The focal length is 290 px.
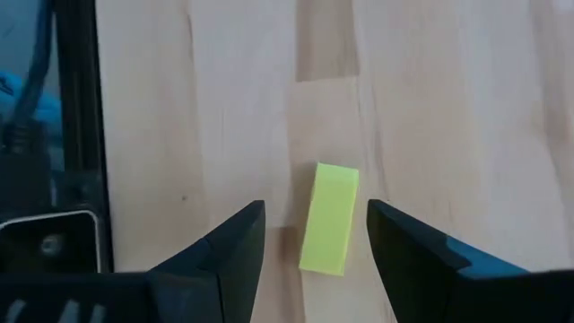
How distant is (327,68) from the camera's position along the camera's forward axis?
14.2cm

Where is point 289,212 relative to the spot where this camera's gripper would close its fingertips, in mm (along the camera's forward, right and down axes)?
(31, -12, 6)

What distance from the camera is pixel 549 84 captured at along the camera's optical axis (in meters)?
0.14

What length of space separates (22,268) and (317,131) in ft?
0.41

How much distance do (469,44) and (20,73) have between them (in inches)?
8.39

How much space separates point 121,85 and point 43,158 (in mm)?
49

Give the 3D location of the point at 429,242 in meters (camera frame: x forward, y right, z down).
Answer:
(0.070, 0.033, 0.020)

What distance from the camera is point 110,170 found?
0.15m

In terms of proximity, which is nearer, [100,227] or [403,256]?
[403,256]

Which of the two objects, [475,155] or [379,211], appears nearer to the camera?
[379,211]

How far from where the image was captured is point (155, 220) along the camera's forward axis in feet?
0.47

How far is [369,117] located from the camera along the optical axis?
0.14 metres

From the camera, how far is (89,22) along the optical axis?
151 millimetres

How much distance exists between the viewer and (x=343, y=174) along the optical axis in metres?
0.14

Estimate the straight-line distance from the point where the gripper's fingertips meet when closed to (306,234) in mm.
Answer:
31

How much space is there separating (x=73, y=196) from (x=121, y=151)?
30 mm

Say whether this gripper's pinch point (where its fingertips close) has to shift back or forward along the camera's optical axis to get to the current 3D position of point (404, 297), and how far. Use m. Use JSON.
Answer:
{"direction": "back", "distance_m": 0.031}

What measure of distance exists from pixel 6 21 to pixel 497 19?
0.25m

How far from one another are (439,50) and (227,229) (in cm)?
12.9

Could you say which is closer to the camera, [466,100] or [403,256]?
[403,256]

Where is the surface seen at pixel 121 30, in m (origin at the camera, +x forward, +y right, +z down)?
(0.150, -0.089, -0.069)

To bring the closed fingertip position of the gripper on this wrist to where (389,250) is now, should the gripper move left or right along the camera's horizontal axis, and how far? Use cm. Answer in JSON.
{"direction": "right", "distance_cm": 1.8}

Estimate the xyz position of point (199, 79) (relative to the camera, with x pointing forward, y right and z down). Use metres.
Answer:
(0.146, -0.047, -0.042)

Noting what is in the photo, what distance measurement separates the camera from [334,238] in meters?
0.14

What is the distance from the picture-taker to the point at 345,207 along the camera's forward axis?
13.6 cm
